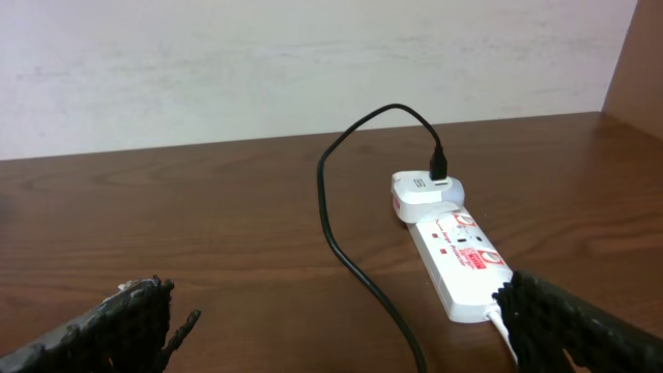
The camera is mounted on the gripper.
Prompt: How much jaw opening does the white adapter seen at (427,198) require? Measure in cm. A rough figure will do.
Response: 7

Prompt: Let me know the depth of the white adapter seen at (427,198). Measure in cm. A rough figure will do.
Response: 34

